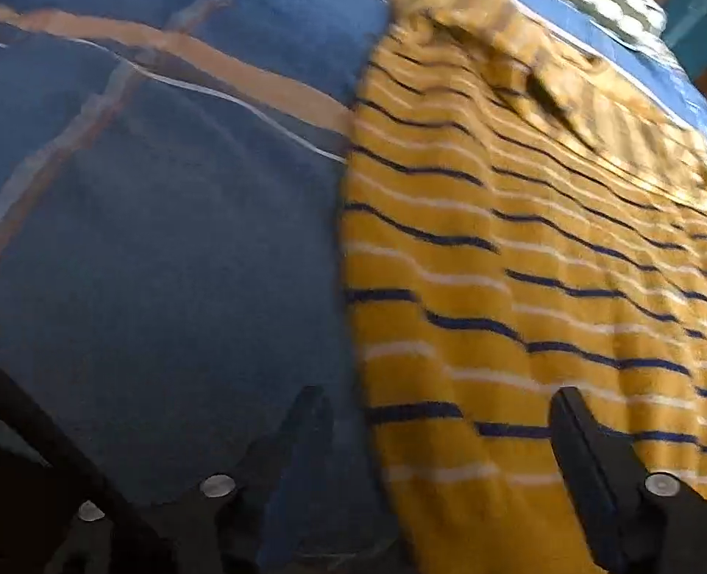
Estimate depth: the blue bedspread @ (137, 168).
approx. 19.7 cm
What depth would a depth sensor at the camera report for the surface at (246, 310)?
approx. 18.4 cm
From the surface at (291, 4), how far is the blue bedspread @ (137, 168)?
approx. 22.8 cm
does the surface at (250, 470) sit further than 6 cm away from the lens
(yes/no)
yes
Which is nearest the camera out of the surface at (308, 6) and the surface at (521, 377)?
the surface at (521, 377)
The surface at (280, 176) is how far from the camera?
approx. 22.9 cm
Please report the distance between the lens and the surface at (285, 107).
approx. 26.0 cm
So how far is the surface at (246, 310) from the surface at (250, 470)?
approx. 10.6 cm
